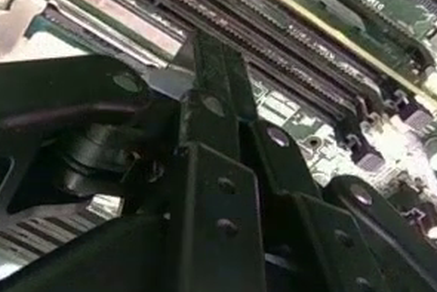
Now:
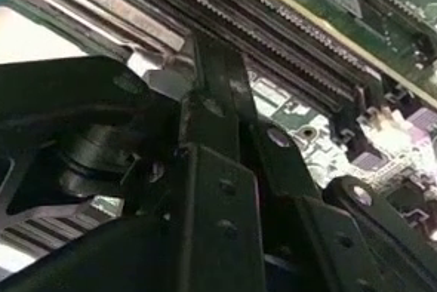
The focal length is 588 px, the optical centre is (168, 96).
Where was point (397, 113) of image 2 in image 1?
[395, 118]
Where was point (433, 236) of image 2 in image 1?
[429, 234]
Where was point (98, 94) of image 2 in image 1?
on the gripper
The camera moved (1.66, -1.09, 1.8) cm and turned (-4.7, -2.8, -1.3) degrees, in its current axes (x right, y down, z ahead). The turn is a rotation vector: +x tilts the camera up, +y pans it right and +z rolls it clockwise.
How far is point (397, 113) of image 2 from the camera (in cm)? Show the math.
Same point in image 1: (395, 118)
Lens distortion: small
With the camera's turn undone = (395, 118) rotated by (4.7, 2.8, 1.3) degrees = (429, 75)
Parallax in y = 75 - 113 = -38 px
Pixels from centre = 75 - 96 = -21 px
Depth = (focal length × move down - pixels from centre × move ahead) / parallax = (588 × (-1.09) - (-21) × 1.8) / (-38) = (-640.92 - (-37.8)) / (-38) = -603.12 / (-38) = 15.9 cm
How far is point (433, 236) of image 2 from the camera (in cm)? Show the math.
Same point in image 1: (429, 234)
Lens distortion: small
With the camera's turn undone = (429, 234) rotated by (4.7, 2.8, 1.3) degrees = (457, 193)
Parallax in y = 193 - 236 = -43 px
Pixels from centre = 193 - 96 = 97 px
Depth = (focal length × move down - pixels from centre × move ahead) / parallax = (588 × (-1.09) - 97 × 1.8) / (-43) = (-640.92 - 174.6) / (-43) = -815.52 / (-43) = 19.0 cm
